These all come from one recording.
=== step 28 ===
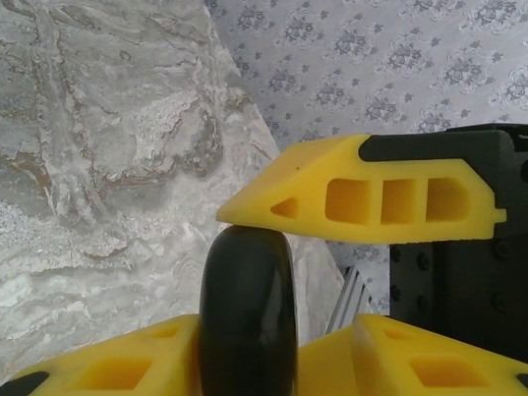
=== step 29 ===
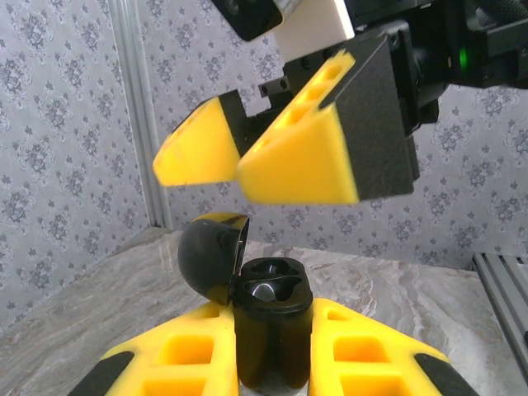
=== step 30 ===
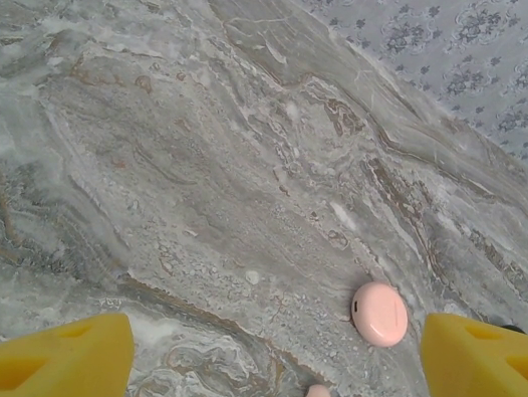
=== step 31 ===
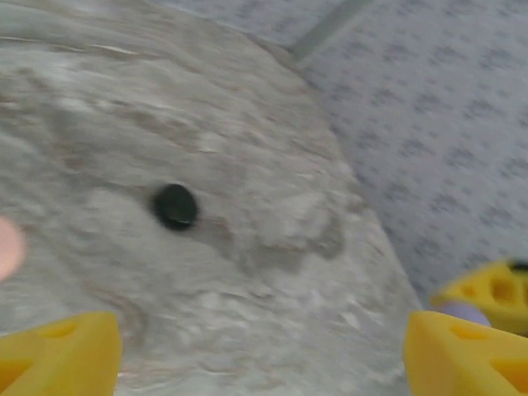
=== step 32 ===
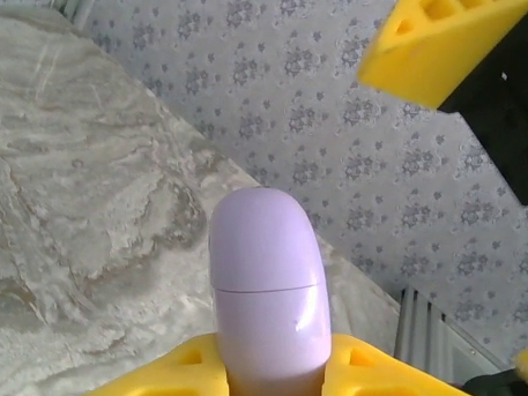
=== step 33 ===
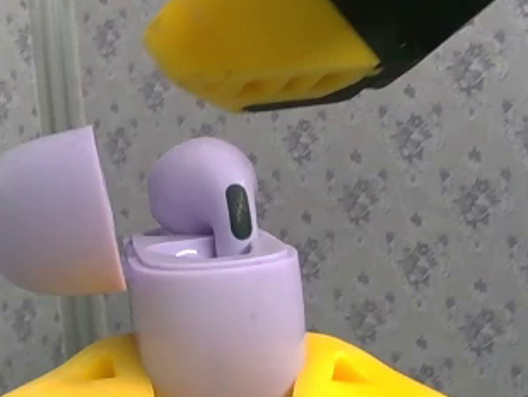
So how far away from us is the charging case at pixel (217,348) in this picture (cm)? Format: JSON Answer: {"estimate_cm": 7.4}
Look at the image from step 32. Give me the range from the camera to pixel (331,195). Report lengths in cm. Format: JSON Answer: {"estimate_cm": 73.6}
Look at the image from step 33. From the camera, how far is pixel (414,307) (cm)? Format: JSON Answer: {"estimate_cm": 71.4}
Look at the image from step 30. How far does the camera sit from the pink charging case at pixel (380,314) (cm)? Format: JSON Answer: {"estimate_cm": 30.4}
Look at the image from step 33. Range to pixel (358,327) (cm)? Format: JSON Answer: {"estimate_cm": 74.2}
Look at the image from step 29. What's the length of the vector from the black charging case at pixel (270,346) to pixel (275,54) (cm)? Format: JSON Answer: {"estimate_cm": 63.1}
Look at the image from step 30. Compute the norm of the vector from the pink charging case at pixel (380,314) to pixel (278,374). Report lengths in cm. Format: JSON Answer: {"estimate_cm": 9.4}
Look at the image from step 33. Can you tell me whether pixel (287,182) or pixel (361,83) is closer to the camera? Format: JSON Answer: {"estimate": "pixel (361,83)"}
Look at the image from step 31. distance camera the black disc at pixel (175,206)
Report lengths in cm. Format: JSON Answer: {"estimate_cm": 41.9}
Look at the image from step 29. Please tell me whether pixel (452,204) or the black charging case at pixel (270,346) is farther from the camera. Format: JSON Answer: {"estimate": "pixel (452,204)"}
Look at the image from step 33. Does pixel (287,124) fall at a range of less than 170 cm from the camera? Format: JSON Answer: {"estimate": true}
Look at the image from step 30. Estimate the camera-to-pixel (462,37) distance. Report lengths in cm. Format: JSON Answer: {"estimate_cm": 48.4}
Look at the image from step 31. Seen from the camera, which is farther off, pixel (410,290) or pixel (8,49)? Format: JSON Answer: {"estimate": "pixel (410,290)"}
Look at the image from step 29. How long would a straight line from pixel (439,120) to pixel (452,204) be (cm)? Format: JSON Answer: {"estimate_cm": 16.4}
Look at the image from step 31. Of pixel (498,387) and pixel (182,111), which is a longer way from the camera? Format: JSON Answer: {"estimate": "pixel (182,111)"}
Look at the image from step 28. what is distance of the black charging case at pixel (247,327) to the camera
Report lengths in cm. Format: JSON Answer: {"estimate_cm": 7.3}
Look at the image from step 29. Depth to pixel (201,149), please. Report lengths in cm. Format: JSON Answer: {"estimate_cm": 19.9}
